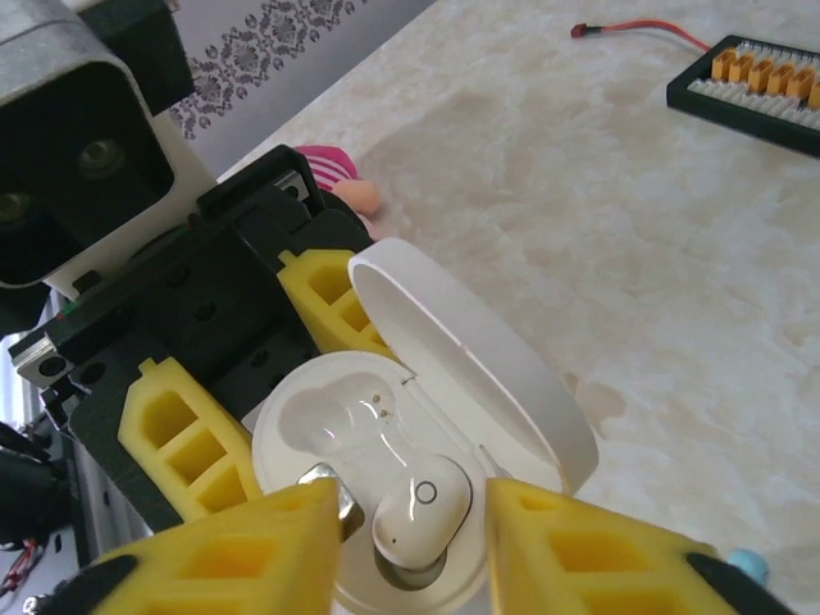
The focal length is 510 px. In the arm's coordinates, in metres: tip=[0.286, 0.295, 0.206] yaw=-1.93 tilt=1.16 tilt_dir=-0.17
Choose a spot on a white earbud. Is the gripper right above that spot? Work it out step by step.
White earbud: pixel (419, 515)
Spot straight below the gripper: (413, 503)
Gap right in the image ≈ 0.001 m
Gap up in the image ≈ -0.003 m
Image right, in the arm's axes = (cos(yaw), sin(yaw)) = (cos(-1.93), sin(-1.93)) = (-0.352, -0.936)
Image up, in the arm's axes = (-sin(yaw), cos(yaw)) = (0.936, -0.352)
Move = gap right · image right + gap up · image up = 0.001 · (-0.352, -0.936) + (-0.003) · (0.936, -0.352) = (-0.003, 0.000) m
Target = tip + move = (0.286, 0.295) + (-0.003, 0.000) = (0.283, 0.295) m
Length of the move = √((-0.003)² + 0.000²) = 0.003 m
Lined up (within 0.02 m)? 0.003 < 0.02, so yes
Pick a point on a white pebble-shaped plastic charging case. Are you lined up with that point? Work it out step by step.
White pebble-shaped plastic charging case: pixel (470, 393)
Spot straight below the gripper: (413, 503)
Gap right in the image ≈ 0.012 m
Gap up in the image ≈ 0.022 m
Image right, in the arm's axes = (cos(yaw), sin(yaw)) = (cos(-1.93), sin(-1.93)) = (-0.352, -0.936)
Image up, in the arm's axes = (-sin(yaw), cos(yaw)) = (0.936, -0.352)
Move = gap right · image right + gap up · image up = 0.012 · (-0.352, -0.936) + 0.022 · (0.936, -0.352) = (0.016, -0.019) m
Target = tip + move = (0.286, 0.295) + (0.016, -0.019) = (0.302, 0.276) m
Length of the move = √(0.016² + (-0.019)²) = 0.025 m
Lined up (within 0.02 m)? 0.025 ≥ 0.02, so no
